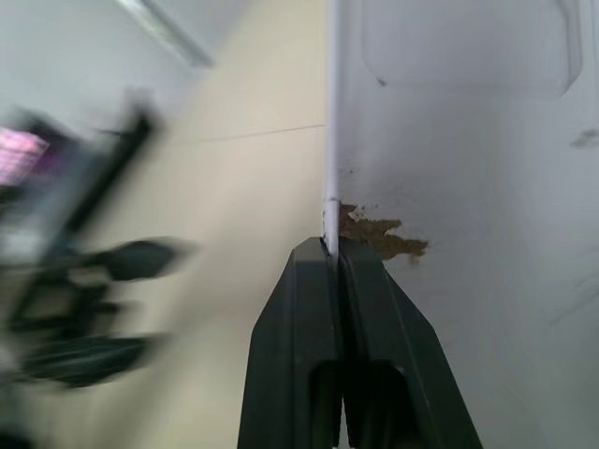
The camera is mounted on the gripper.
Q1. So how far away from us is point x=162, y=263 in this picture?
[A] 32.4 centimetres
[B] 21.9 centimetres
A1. B

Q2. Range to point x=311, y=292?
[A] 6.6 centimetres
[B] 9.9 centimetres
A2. A

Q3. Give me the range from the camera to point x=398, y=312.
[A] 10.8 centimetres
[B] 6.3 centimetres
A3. B

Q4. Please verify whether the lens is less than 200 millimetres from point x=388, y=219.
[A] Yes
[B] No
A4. A

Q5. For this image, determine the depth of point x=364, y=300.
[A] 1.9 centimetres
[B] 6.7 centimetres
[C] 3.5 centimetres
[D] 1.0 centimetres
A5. B

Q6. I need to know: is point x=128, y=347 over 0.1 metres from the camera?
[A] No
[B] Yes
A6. B

